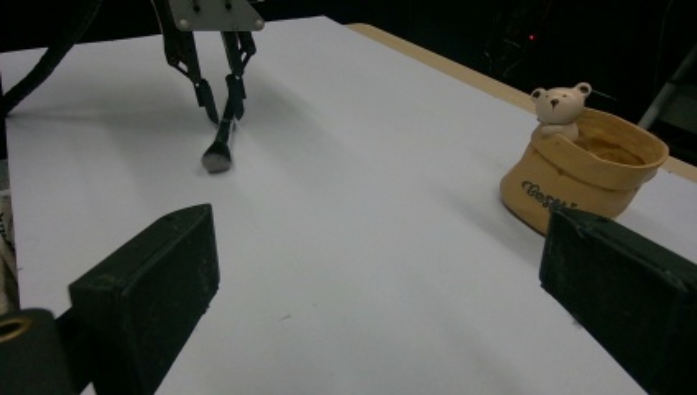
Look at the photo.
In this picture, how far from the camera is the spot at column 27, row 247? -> The spot at column 27, row 247 lies at roughly 0.233m from the camera.
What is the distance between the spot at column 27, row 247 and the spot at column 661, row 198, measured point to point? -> The distance separating the spot at column 27, row 247 and the spot at column 661, row 198 is roughly 0.501m.
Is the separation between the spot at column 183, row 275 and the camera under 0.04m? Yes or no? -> No
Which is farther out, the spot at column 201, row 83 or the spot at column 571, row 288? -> Of the spot at column 201, row 83 and the spot at column 571, row 288, the more distant from the viewpoint is the spot at column 201, row 83.
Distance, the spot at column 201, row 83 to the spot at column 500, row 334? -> Taking depth into account, the spot at column 201, row 83 and the spot at column 500, row 334 are 0.308m apart.
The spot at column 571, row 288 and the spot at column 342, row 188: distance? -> The distance from the spot at column 571, row 288 to the spot at column 342, row 188 is 0.227m.
